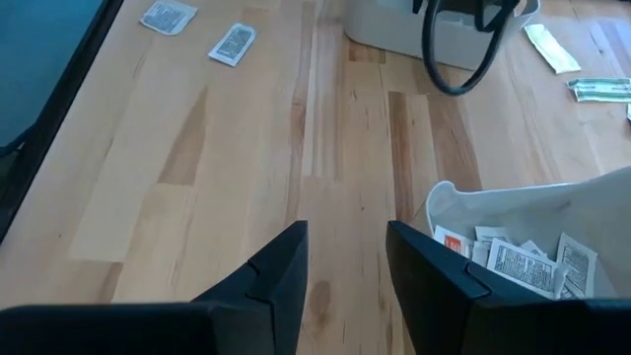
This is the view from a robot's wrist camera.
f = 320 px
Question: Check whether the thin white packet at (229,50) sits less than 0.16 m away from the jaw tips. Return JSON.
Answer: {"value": false}

